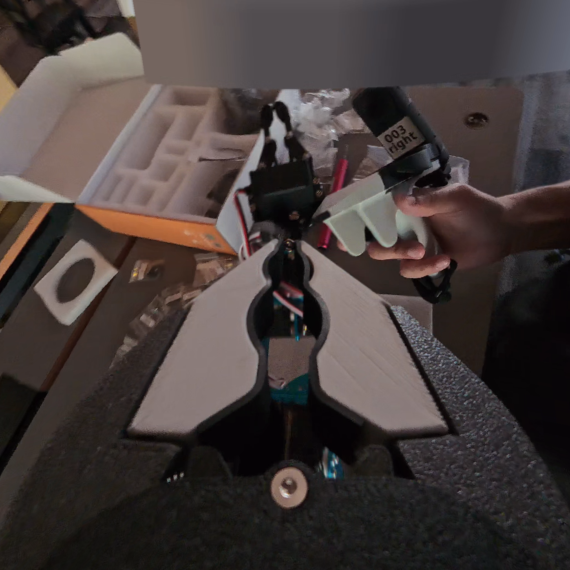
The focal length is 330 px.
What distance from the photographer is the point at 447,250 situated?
1.059 feet

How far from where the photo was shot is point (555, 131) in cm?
161.5

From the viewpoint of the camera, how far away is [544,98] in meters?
1.709

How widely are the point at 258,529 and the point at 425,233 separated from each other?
0.296 m

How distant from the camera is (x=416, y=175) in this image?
266 mm

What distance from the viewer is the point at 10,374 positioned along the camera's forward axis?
0.562 meters

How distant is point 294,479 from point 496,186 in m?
0.527

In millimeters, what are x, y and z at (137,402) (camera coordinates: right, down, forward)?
(-31, 24, 70)

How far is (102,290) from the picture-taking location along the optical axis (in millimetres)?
583

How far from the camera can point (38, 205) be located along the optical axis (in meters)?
1.175

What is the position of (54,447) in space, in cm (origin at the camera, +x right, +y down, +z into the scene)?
(-4.3, 3.0, 6.4)

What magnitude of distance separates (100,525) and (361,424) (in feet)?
0.150

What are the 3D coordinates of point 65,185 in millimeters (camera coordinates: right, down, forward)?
(-406, -187, 613)

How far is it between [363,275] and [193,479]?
42.6 centimetres

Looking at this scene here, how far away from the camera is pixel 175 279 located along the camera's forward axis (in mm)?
545

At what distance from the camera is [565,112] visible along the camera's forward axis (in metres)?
1.642

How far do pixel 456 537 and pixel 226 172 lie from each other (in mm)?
579

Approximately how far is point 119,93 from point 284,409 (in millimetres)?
766
